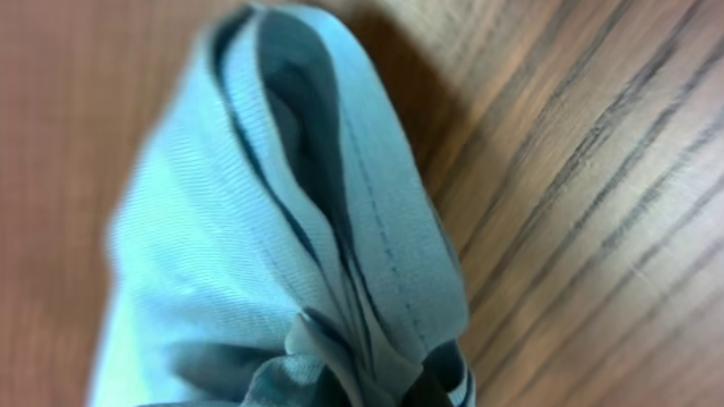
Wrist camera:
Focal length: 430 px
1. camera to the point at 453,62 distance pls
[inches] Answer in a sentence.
The range from the camera to the point at 453,62 is 3.9 inches.
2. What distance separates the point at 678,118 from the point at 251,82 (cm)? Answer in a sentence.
The vector from the point at 678,118 to the point at 251,82 has a length of 9.3 centimeters.
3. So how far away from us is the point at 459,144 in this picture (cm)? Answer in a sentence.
Looking through the camera, the point at 459,144 is about 10.8 centimeters away.
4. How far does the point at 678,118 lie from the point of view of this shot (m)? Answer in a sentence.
The point at 678,118 sits 0.093 meters from the camera.
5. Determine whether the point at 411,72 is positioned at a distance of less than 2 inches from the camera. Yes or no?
No.
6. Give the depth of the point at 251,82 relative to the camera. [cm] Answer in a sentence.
In this image, the depth of the point at 251,82 is roughly 8.6 centimeters.
